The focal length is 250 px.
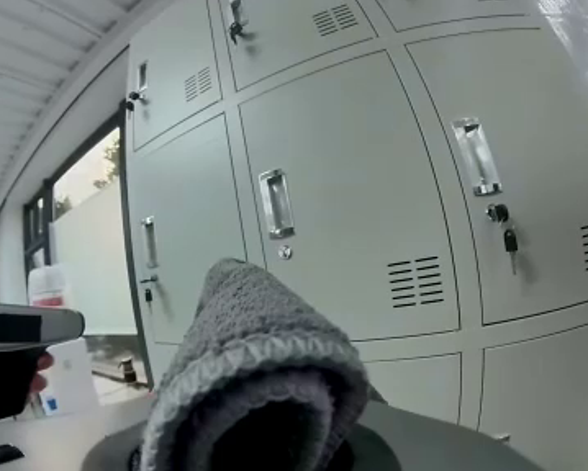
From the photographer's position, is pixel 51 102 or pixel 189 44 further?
pixel 51 102

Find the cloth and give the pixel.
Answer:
[244,336]

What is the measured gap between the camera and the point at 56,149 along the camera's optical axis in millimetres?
1825

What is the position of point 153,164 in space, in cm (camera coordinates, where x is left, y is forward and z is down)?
(30.1, 47.8, -16.3)

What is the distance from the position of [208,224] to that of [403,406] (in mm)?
422

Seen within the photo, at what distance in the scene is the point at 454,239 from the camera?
0.988 ft

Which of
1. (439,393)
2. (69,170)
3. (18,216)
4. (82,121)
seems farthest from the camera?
(18,216)

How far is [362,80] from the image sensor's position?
13.85 inches

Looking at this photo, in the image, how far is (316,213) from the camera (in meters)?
0.361

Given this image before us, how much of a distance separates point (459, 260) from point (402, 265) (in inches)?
2.93

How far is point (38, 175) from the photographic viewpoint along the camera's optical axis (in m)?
2.045

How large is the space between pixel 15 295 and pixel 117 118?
118.20 inches

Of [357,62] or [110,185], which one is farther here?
[110,185]

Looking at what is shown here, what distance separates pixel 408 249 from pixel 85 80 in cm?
235.8

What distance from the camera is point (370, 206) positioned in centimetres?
33.8

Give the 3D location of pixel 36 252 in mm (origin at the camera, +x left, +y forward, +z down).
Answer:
(3364, 2205, 149)

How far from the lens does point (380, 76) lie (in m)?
0.344

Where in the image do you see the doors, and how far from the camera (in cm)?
(367, 205), 34.0 cm

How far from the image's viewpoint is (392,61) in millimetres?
340
